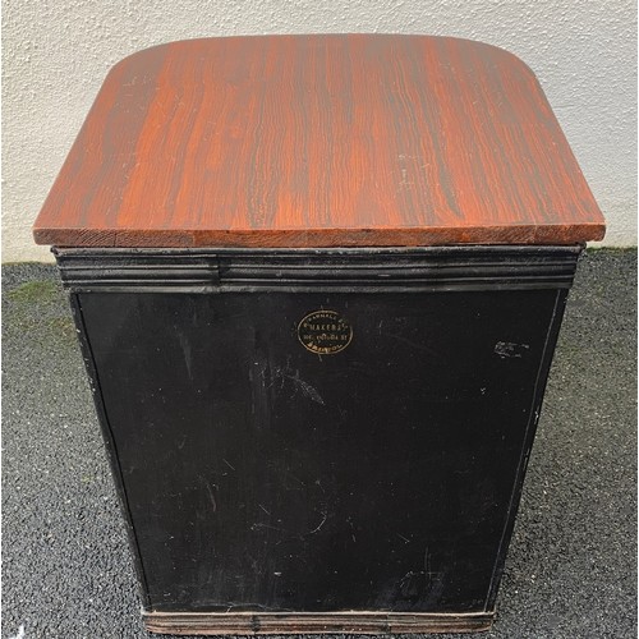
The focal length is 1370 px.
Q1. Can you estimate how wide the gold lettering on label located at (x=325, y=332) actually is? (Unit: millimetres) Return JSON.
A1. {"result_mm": 47}

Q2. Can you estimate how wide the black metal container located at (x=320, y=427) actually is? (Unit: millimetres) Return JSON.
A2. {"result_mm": 398}

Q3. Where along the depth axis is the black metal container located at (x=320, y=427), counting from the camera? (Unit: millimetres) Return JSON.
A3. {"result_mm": 1273}

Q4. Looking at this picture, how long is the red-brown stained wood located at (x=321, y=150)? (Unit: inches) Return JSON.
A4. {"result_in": 17.8}

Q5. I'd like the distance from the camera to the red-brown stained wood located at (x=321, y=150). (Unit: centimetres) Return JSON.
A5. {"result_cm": 124.0}

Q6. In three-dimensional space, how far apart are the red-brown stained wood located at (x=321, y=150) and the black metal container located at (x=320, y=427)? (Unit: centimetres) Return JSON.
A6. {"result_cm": 25.7}

